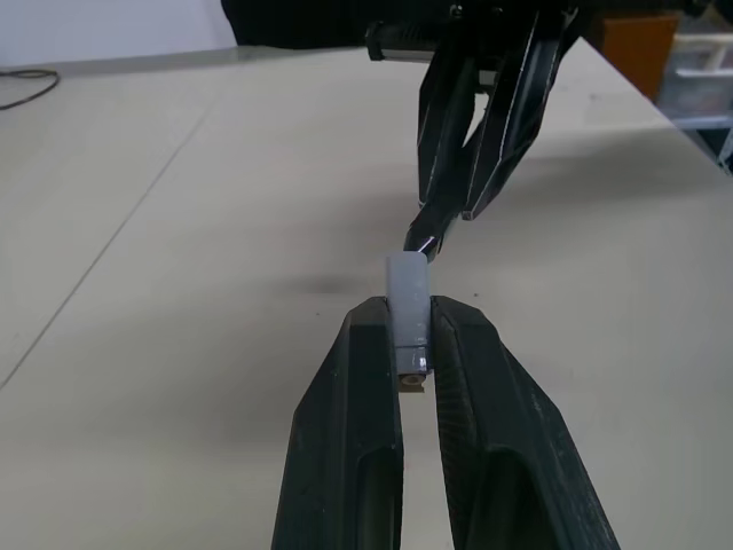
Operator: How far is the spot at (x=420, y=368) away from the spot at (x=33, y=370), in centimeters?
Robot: It's about 21.3 centimeters.
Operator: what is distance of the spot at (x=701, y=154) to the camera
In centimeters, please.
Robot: About 29.5 centimeters from the camera.
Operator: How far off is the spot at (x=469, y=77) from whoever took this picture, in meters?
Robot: I'd estimate 0.143 meters.
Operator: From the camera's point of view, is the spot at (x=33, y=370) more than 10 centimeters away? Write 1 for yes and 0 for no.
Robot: 1
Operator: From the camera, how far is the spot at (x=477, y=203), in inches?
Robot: Roughly 4.8 inches.
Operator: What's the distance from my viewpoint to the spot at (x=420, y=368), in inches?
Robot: The depth is 3.5 inches.
